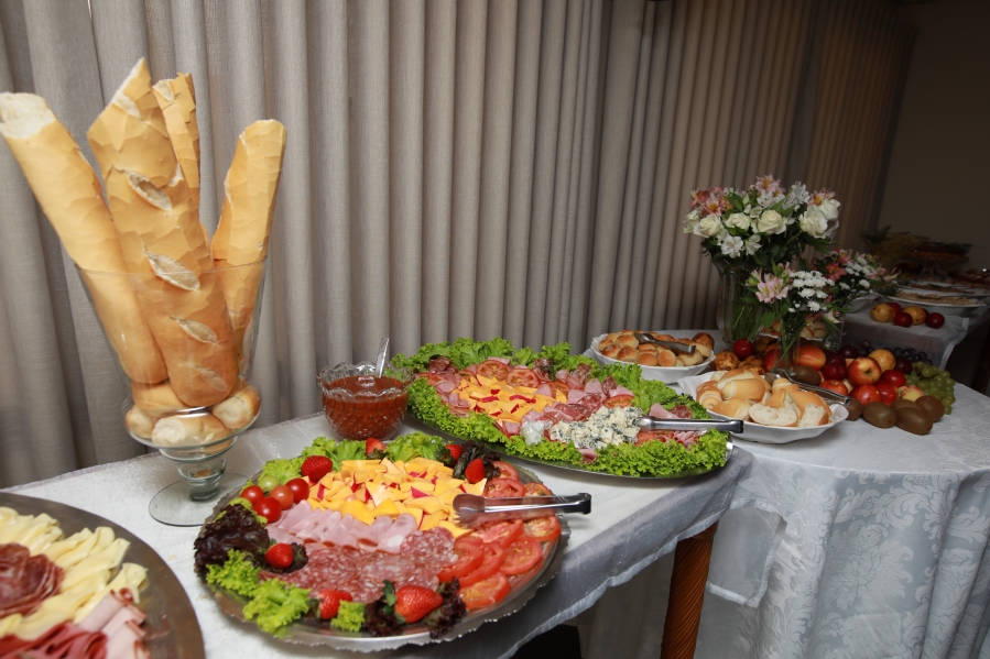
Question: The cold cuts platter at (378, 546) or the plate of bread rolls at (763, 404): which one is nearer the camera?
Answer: cold cuts platter

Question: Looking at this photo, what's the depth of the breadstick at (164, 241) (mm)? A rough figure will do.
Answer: 791

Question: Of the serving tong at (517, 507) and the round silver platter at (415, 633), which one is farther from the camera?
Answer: serving tong

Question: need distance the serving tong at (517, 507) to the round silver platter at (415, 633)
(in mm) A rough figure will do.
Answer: 215

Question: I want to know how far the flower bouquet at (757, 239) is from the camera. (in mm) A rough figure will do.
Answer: 1614

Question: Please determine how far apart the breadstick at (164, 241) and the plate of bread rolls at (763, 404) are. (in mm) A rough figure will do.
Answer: 986

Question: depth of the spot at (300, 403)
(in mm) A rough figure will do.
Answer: 1507

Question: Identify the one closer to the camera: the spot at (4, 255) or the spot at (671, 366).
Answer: spot at (4, 255)

